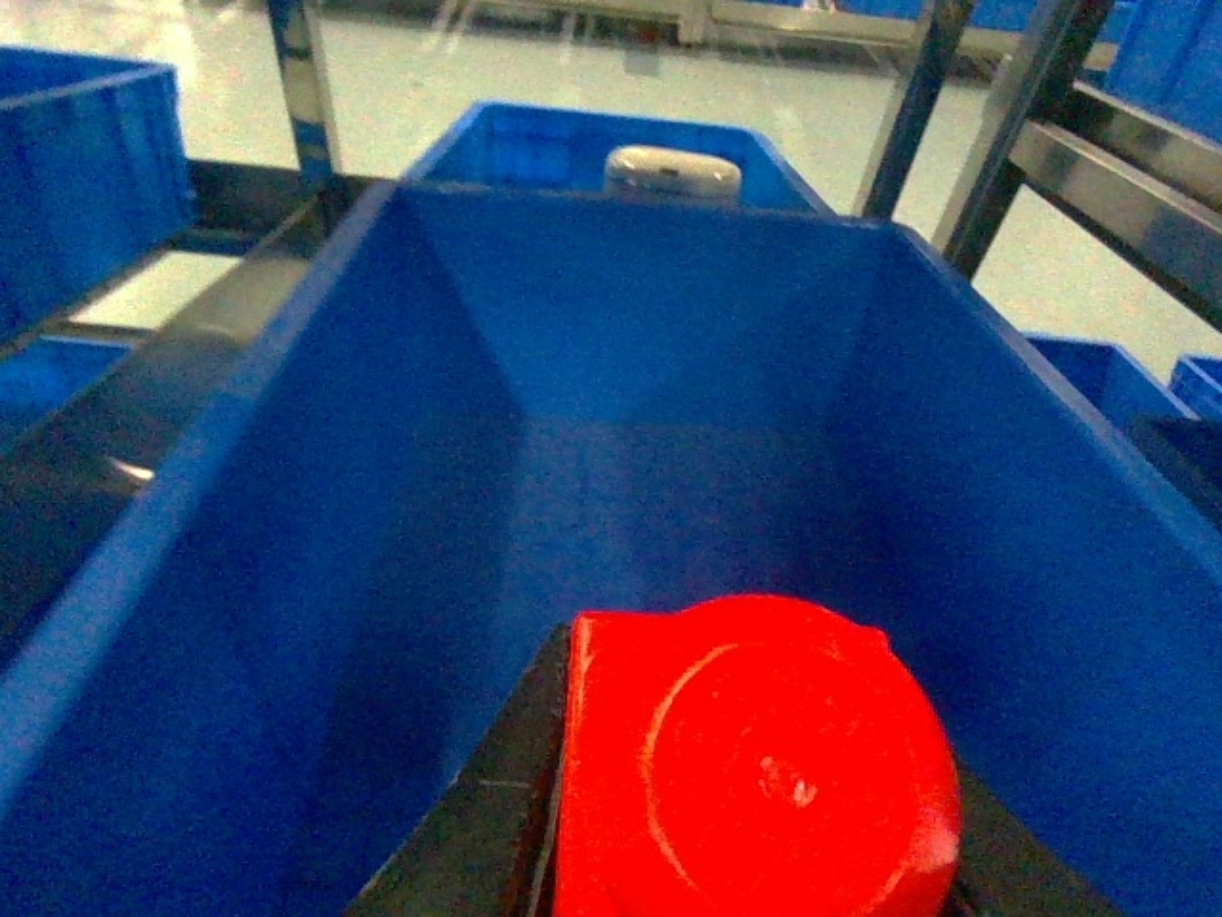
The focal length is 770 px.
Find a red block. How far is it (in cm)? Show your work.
Pixel: (755, 765)
Edge pixels: (564, 755), (951, 755)
Size in pixels = 951 - 564 = 387 px
Actual size: about 3.4 cm
Distance from the camera = focal length * actual size / size in pixels = 770 * 3.4 / 387 = 6.8 cm
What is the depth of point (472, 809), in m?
0.064
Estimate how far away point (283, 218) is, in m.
0.908
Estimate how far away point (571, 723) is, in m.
0.069
